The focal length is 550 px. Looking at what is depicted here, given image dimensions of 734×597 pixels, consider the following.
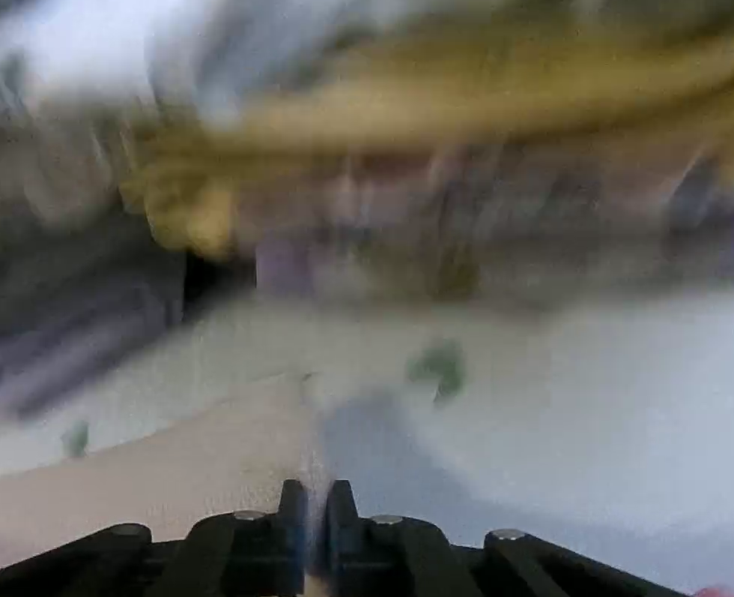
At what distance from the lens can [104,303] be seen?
0.26m

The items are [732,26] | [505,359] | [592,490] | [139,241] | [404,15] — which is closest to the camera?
[732,26]

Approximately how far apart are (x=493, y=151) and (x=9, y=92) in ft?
0.47

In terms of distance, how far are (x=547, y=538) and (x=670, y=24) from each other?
137mm

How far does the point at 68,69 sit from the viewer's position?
0.13 metres

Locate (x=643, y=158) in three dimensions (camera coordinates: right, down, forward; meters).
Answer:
(0.063, -0.033, 0.115)

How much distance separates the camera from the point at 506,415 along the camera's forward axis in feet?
0.59

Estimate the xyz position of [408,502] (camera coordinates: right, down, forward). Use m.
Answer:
(0.014, 0.065, 0.173)

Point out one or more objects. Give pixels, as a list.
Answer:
- pink cloth [144, 478]

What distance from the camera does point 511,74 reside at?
114mm

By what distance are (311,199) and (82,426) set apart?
0.20 metres

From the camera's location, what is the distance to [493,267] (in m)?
0.19

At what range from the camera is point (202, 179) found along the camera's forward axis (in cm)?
14.3

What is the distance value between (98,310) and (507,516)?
21.6 cm

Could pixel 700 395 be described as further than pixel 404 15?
Yes

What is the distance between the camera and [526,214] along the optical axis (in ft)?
0.54

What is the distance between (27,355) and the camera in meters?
0.27

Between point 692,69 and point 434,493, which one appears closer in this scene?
point 692,69
